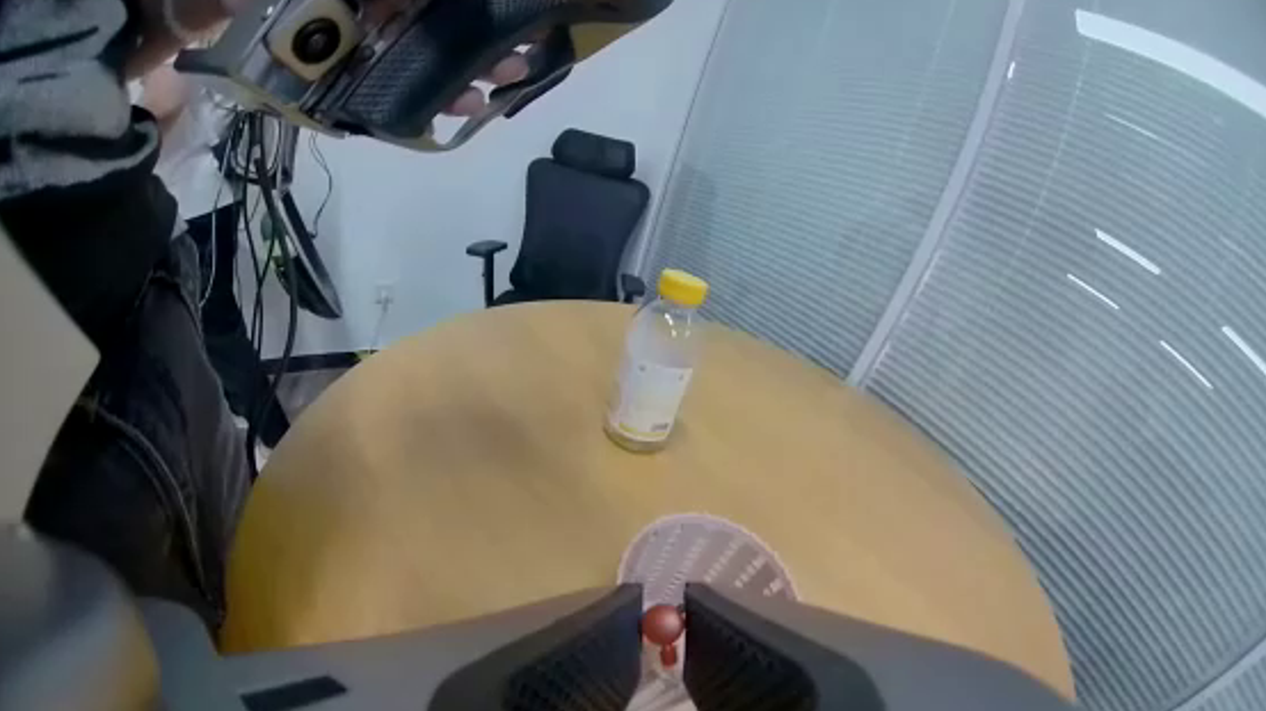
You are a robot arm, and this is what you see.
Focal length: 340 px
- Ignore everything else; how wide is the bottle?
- 2.5 in
